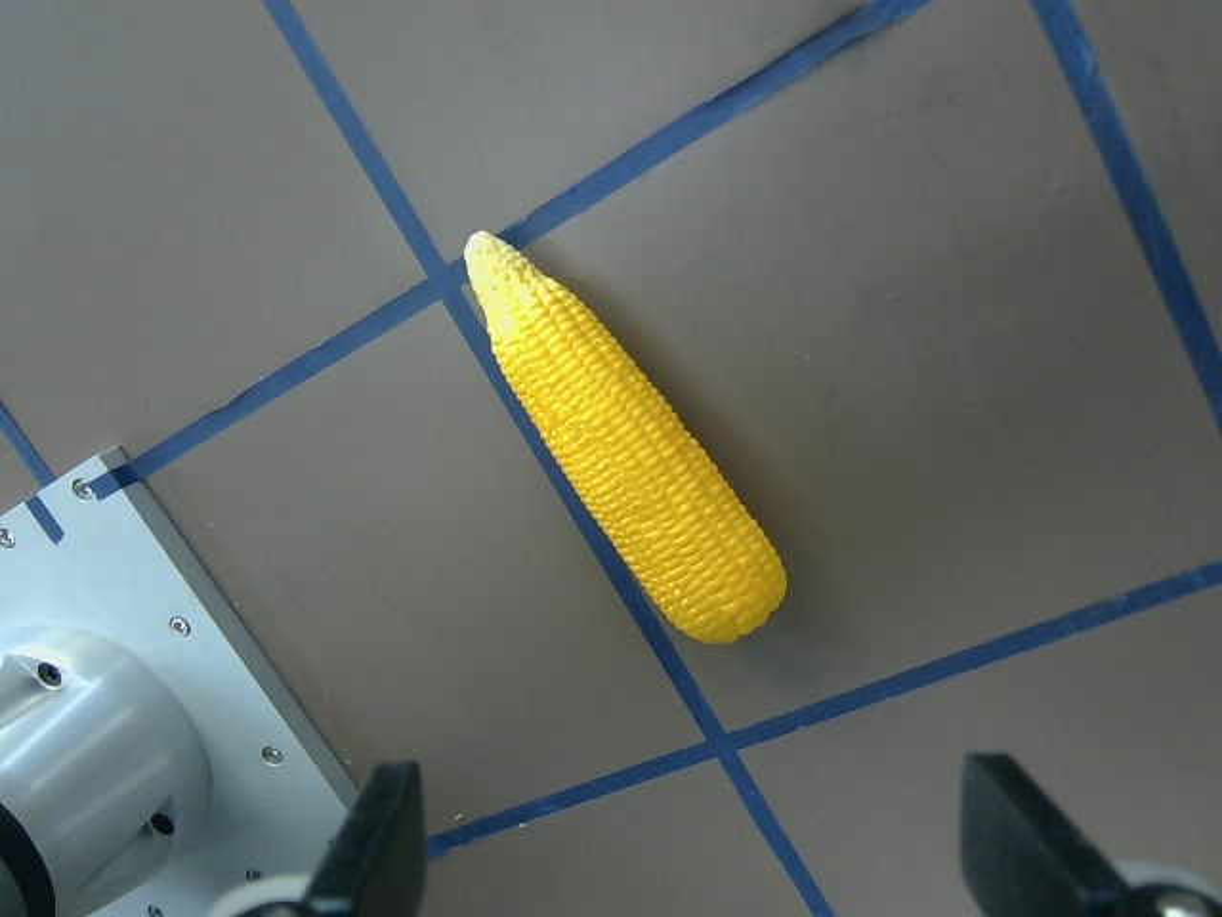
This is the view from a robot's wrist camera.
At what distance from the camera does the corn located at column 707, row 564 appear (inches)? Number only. 12.9
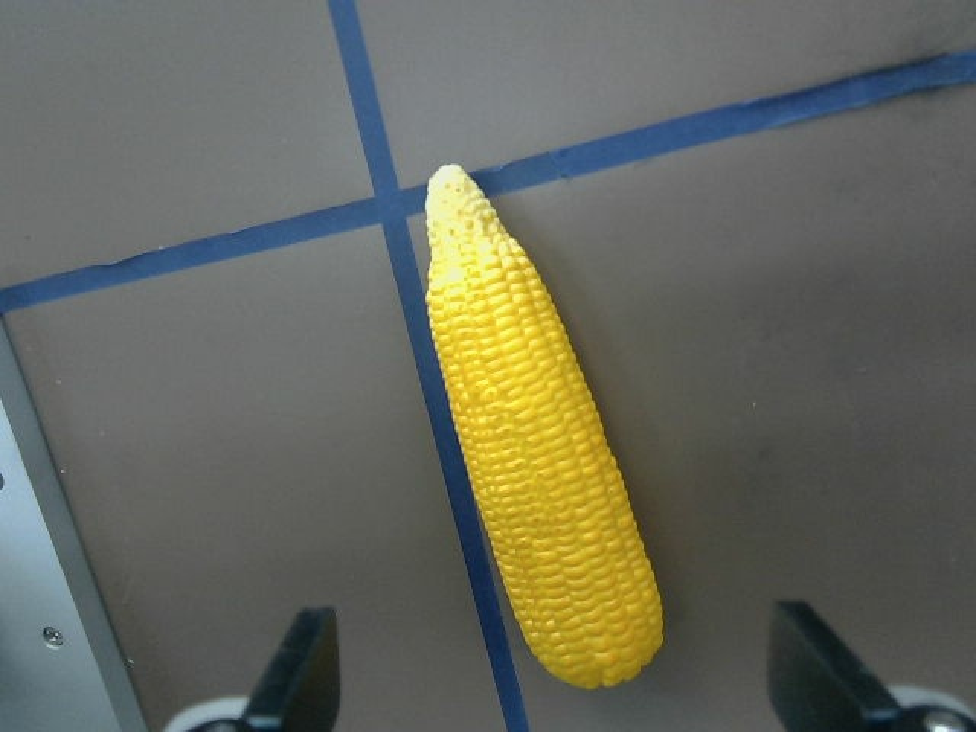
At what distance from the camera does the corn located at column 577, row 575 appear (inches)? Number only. 9.0
